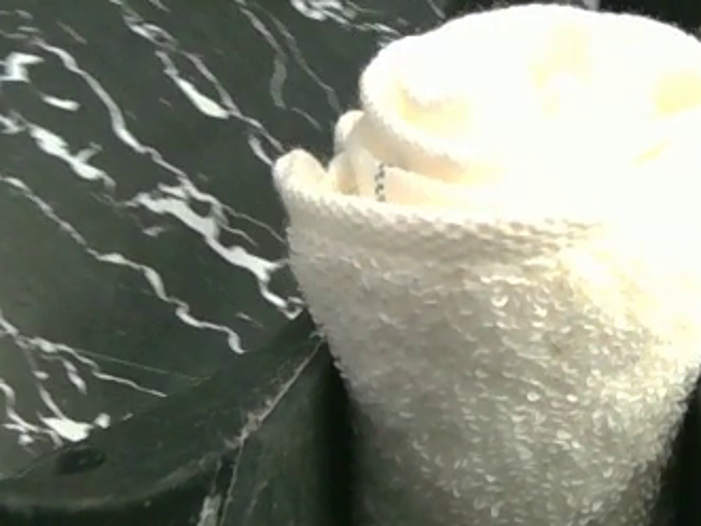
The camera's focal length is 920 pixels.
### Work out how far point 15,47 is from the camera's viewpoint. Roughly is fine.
Approx. 39 centimeters

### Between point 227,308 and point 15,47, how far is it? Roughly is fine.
Approx. 13 centimeters

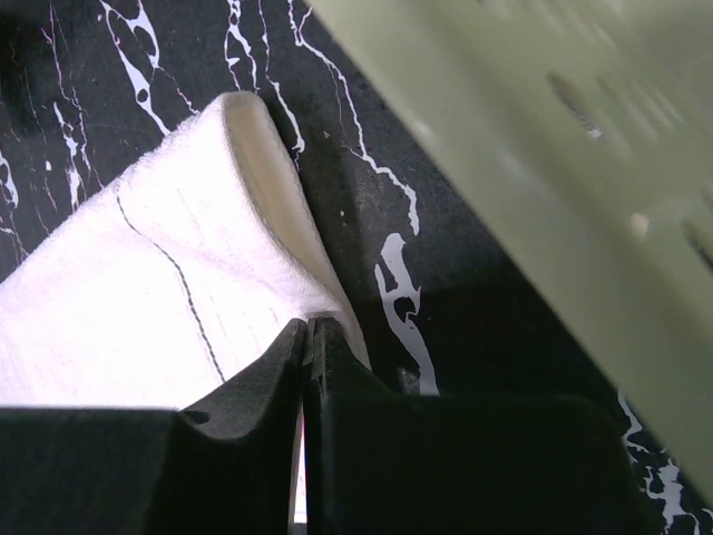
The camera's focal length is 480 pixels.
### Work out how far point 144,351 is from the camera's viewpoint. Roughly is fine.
Approx. 22 centimeters

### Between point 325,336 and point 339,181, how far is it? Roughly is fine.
Approx. 5 centimeters

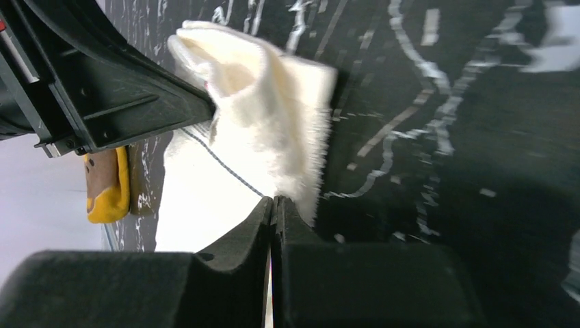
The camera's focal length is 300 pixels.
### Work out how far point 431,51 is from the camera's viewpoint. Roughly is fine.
Approx. 10 centimeters

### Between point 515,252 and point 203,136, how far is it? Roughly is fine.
Approx. 18 centimeters

